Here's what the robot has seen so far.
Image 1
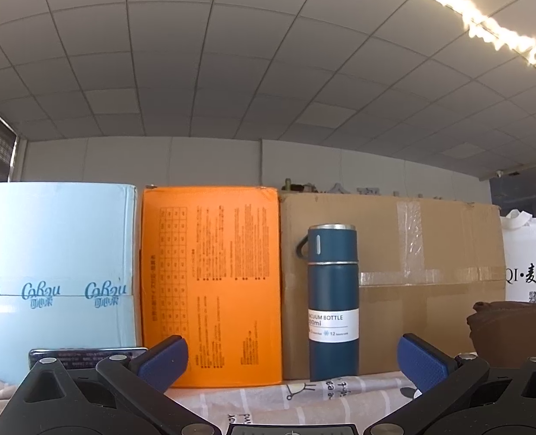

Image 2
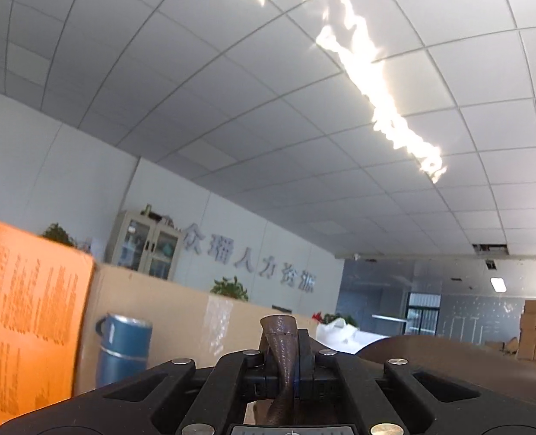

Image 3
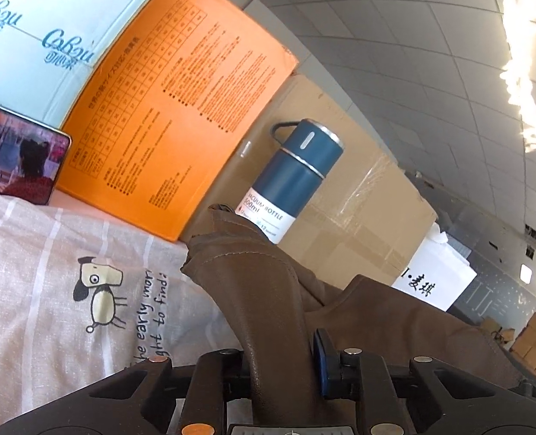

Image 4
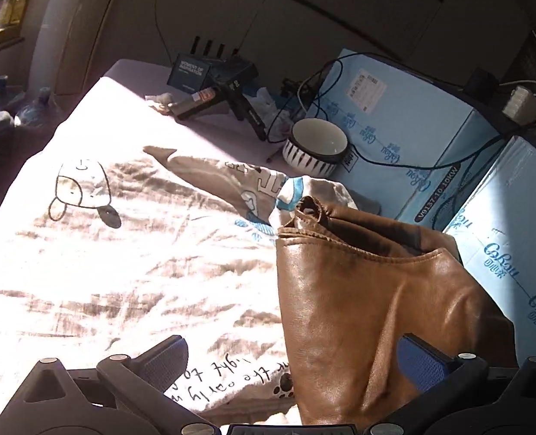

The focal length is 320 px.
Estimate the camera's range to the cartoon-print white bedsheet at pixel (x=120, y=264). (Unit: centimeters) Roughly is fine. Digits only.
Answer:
24
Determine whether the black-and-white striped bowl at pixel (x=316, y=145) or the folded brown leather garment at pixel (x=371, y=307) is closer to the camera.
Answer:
folded brown leather garment
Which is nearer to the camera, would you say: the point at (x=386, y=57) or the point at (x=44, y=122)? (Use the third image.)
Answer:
point at (x=44, y=122)
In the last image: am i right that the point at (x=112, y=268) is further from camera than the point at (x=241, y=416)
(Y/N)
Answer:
Y
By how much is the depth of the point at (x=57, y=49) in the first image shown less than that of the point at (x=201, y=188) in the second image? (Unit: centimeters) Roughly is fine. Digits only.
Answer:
230
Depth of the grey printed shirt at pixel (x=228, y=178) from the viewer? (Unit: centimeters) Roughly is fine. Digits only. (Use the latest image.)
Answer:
37
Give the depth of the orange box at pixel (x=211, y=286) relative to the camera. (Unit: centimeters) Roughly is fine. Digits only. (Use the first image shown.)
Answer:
42
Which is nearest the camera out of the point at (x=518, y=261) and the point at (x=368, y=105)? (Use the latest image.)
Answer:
point at (x=518, y=261)
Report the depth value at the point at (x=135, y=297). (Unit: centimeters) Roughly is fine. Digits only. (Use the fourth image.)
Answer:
22
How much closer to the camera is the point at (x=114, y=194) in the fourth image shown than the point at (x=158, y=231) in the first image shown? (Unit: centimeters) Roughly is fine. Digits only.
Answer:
14
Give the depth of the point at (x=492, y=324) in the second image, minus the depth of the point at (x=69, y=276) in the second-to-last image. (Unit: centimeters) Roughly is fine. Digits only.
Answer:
438
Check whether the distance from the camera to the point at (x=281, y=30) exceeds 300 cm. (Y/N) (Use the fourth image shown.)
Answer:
N
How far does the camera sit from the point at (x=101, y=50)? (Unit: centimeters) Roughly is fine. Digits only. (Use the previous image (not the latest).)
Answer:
23
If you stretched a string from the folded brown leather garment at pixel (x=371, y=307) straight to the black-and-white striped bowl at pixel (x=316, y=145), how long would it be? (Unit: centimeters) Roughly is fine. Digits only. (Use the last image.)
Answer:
40
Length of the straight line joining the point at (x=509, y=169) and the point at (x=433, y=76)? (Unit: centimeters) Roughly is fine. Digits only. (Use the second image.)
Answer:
119
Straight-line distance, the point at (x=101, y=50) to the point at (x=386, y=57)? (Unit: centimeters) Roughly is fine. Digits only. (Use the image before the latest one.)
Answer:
327
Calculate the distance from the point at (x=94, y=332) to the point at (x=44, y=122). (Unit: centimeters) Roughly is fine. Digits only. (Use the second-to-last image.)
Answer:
20
